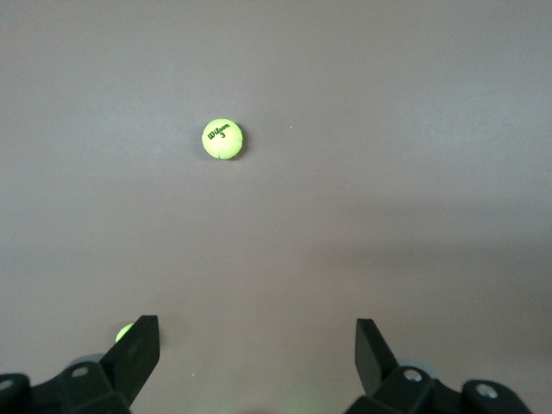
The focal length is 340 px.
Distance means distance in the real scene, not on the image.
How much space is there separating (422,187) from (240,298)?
405mm

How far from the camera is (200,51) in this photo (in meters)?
0.590

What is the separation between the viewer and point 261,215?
2.065ft

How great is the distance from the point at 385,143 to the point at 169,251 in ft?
1.487

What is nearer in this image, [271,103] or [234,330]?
[271,103]

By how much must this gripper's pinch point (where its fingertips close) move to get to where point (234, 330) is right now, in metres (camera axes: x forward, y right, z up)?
(0.497, -0.078, -0.176)

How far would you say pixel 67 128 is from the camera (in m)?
0.611

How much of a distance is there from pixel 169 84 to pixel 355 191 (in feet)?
1.280

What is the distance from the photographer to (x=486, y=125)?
1.978ft

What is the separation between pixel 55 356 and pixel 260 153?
1.914 feet

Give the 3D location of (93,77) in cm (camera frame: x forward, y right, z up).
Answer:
(59.8, -33.4, 24.1)

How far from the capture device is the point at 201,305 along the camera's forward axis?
655 millimetres

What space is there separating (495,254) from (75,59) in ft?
2.814

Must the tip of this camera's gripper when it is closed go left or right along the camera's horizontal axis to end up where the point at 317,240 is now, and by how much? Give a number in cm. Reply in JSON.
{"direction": "right", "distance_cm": 8.4}

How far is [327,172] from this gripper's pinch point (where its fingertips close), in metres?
0.482

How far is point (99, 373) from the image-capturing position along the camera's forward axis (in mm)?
108

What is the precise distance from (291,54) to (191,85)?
188mm

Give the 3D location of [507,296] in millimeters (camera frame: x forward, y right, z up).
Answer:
(645, 446, -167)

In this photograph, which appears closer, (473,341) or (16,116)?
(16,116)

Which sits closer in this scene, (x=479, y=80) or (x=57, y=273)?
(x=479, y=80)

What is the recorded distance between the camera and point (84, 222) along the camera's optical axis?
635 mm

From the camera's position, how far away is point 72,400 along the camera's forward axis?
0.091m

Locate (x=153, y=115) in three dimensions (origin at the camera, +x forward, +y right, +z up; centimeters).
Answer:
(60.6, -22.7, 17.4)

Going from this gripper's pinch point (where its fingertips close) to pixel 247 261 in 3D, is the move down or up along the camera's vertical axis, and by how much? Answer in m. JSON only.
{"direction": "down", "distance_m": 0.036}

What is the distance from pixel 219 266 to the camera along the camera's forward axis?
644mm
